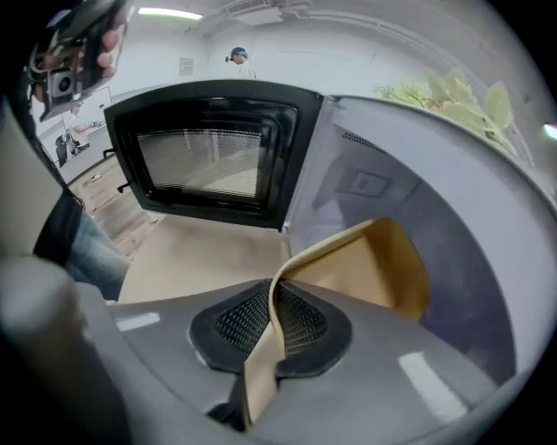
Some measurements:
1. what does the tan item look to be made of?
Looks like paperboard or molded fiber
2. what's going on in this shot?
A gripper with dark textured pads is holding a tan, curved piece by its thin edge in front of an open microwave, with a person in the background of a white room.
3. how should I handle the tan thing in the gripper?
Grip it gently by its thin edge and keep it steady so it doesn't bend or slip.
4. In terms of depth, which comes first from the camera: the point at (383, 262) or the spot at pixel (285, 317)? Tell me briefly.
The spot at pixel (285, 317) is the nearer one.
